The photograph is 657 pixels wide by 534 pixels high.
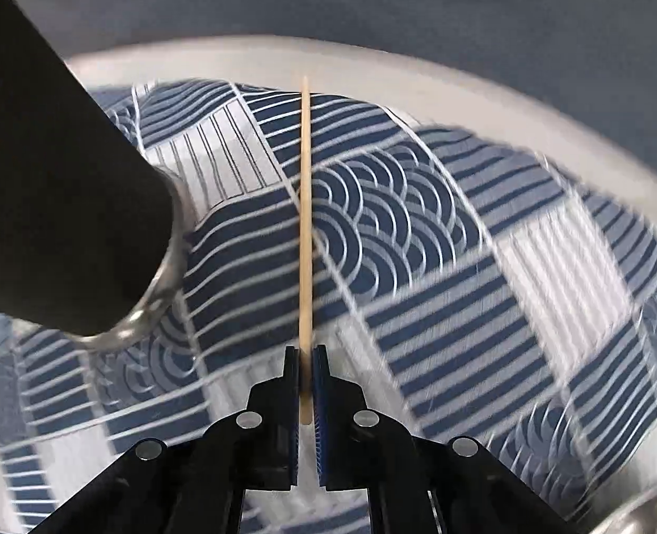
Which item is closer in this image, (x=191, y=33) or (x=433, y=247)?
(x=433, y=247)

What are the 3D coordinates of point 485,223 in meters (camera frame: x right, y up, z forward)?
(0.074, 0.021, 0.138)

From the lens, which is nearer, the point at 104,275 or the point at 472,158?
the point at 104,275

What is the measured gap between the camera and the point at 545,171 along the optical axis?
14.5 centimetres

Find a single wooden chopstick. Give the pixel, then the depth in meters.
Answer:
(306, 221), 0.141 meters

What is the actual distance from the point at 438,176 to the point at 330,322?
8.7cm

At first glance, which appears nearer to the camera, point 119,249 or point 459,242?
point 119,249

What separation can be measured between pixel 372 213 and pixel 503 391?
0.097 meters

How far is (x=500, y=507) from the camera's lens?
0.043 m

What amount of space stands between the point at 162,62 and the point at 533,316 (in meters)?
0.322

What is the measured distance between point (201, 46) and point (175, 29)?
37 mm

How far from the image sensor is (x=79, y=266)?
0.095 m

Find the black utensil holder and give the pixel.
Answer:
[21,190]

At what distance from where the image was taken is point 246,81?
18.5 centimetres

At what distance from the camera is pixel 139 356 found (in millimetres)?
130

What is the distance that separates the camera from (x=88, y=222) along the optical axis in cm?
9.1

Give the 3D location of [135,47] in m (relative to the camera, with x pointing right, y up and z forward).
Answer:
(-0.189, 0.230, 0.230)

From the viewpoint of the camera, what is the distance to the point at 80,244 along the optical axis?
91 mm

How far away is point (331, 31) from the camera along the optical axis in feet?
0.594

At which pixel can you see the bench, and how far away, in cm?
[492,102], 16.4 cm
